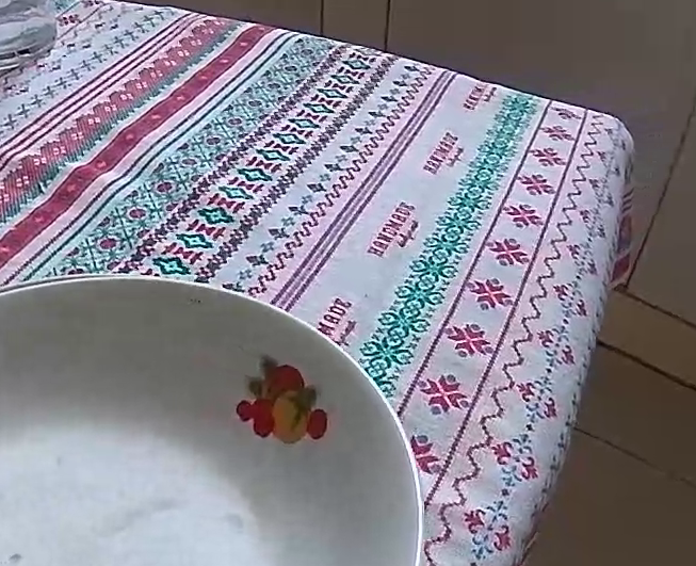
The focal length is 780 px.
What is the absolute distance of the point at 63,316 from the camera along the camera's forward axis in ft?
0.679

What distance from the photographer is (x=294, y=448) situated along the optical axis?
0.605 ft

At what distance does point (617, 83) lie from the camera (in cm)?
88.7

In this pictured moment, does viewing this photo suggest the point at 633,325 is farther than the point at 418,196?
Yes

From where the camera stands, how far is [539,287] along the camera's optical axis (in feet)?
1.038

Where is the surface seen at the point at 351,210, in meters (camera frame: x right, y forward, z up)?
(0.002, 0.343, 0.031)

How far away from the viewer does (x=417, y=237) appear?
1.100 feet

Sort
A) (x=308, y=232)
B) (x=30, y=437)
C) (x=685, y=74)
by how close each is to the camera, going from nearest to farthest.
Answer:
(x=30, y=437), (x=308, y=232), (x=685, y=74)

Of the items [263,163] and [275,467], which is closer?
[275,467]

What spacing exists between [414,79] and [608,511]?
666mm

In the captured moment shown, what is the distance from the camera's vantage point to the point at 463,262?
32.2 centimetres

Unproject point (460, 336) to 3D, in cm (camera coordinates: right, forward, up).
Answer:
(4.2, 29.0, -1.8)

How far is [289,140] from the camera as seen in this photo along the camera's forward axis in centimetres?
38.3

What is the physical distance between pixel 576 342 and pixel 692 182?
0.714 meters

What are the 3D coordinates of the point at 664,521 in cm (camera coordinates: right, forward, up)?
(40.9, 91.0, -26.7)

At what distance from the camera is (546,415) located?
0.271 m

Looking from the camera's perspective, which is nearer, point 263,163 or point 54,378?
point 54,378

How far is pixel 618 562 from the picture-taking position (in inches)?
34.07

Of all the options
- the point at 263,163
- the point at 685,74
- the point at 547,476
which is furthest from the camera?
the point at 685,74

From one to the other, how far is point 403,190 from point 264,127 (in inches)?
3.22

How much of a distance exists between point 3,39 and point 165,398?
32.4 centimetres

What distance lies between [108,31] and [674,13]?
631mm

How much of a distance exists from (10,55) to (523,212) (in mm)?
304
